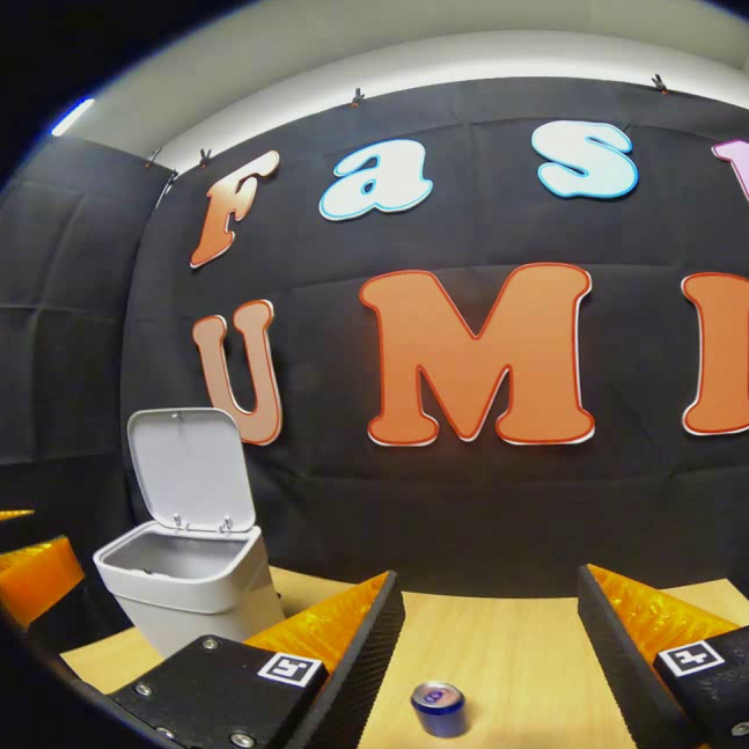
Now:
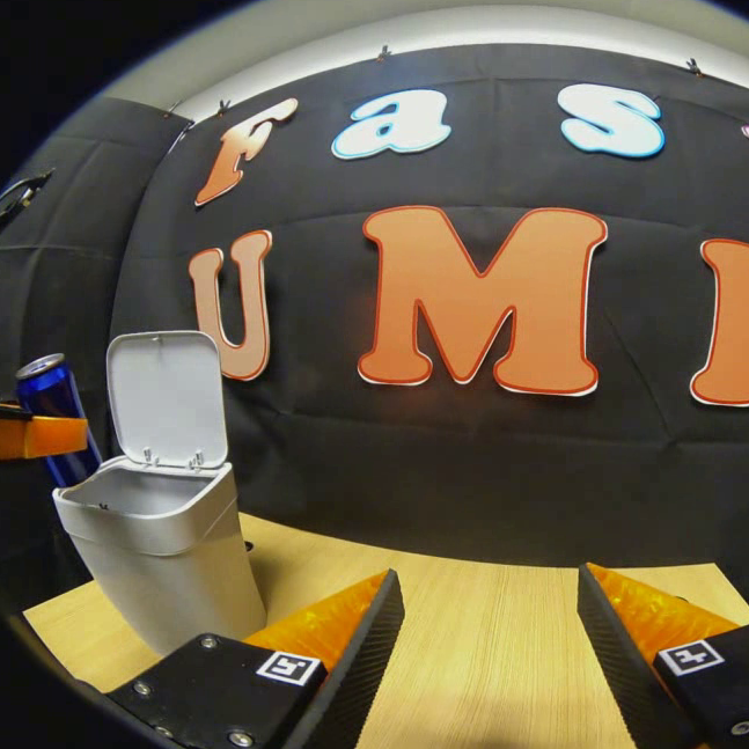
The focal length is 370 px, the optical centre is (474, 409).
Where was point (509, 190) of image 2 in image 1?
[495, 246]
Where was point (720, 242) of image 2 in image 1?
[700, 276]
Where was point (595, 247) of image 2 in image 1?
[581, 298]
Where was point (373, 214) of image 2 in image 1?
[368, 281]
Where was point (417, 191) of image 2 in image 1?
[407, 252]
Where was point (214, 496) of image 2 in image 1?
[249, 558]
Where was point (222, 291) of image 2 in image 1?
[229, 358]
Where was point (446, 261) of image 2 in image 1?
[441, 325]
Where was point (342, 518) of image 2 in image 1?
[365, 566]
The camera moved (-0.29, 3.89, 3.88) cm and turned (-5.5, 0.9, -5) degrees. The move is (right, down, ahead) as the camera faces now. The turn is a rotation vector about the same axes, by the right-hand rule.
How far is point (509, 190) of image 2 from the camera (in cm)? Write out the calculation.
Match in image 1: (495, 246)
Lens distortion: too large to triangulate
Depth by eye: about 47.0 cm
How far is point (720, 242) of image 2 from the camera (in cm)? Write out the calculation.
Match in image 1: (700, 276)
Lens distortion: too large to triangulate
Depth by eye: about 42.5 cm
